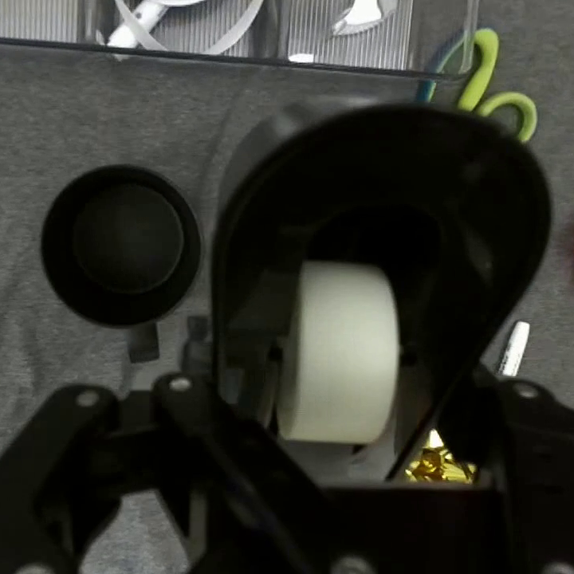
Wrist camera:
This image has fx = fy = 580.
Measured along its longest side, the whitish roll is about 3.9 cm.
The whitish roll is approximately 2.1 cm in width.
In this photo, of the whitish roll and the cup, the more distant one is the cup.
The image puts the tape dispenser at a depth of 10.4 cm.
